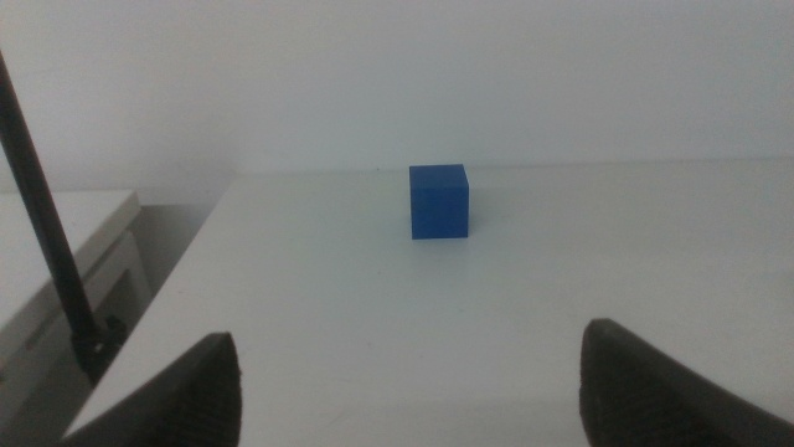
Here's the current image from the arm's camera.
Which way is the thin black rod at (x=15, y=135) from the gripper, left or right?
Looks like left.
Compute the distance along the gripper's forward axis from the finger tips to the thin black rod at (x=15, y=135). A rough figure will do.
It's 32 cm.
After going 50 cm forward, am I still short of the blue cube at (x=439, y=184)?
No
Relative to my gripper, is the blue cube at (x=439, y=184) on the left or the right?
Looks like right.
